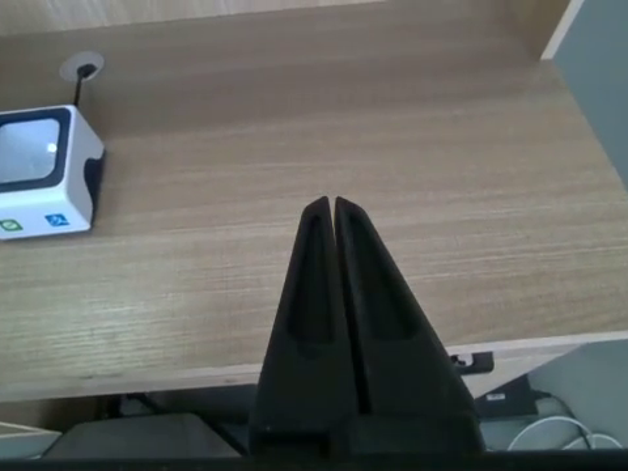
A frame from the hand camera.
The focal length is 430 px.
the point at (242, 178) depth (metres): 0.43
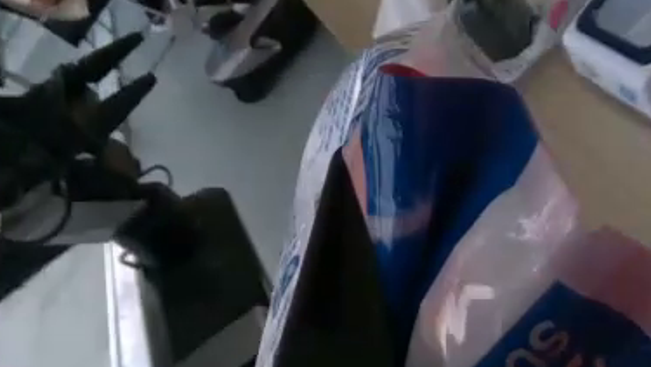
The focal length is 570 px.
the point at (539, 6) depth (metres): 0.57
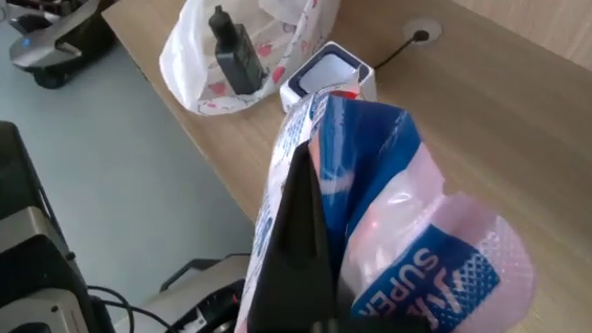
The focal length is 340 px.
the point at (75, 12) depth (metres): 1.76
